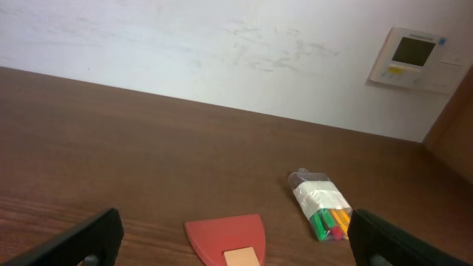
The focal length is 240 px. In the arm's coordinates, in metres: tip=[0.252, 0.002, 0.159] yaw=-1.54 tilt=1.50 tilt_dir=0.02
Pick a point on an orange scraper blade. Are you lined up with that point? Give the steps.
Orange scraper blade: pixel (217, 236)
Spot straight below the gripper: below the image
Offset right in the image ~ 0.012 m
Offset up in the image ~ 0.120 m
Image right, in the arm's axes = (cos(yaw), sin(yaw)) = (cos(-1.54), sin(-1.54)) = (0.031, -1.000)
Image up, in the arm's axes = (-sin(yaw), cos(yaw)) = (1.000, 0.031)
Move = offset right * image right + offset up * image up = 0.012 * (0.031, -1.000) + 0.120 * (1.000, 0.031) = (0.120, -0.008) m
New position = tip + move = (0.252, 0.002) + (0.120, -0.008) = (0.372, -0.006) m
Length of the move = sqrt(0.120**2 + (-0.008)**2) = 0.120 m
Lined up (within 0.02 m)? 0.120 >= 0.02, so no
